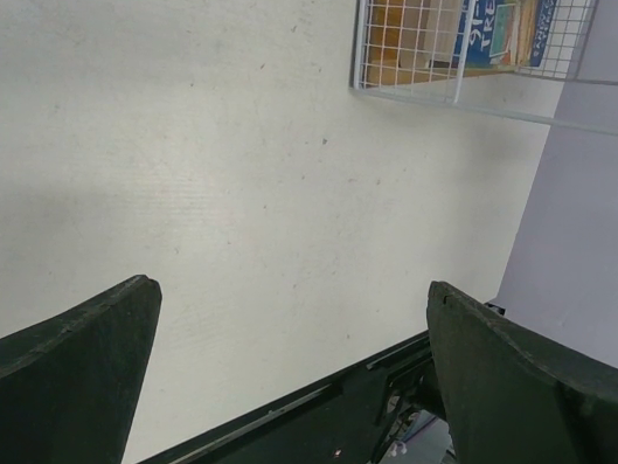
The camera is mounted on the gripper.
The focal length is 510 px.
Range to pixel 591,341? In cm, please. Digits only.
81.8

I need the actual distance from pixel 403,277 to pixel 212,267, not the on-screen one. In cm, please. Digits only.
28.5

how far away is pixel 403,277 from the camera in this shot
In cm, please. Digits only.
55.4

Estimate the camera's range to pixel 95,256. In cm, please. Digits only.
25.8

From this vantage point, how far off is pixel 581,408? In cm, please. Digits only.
6.4

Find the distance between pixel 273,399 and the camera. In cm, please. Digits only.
43.1

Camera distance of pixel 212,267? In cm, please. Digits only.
32.4

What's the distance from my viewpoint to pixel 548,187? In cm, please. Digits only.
84.2

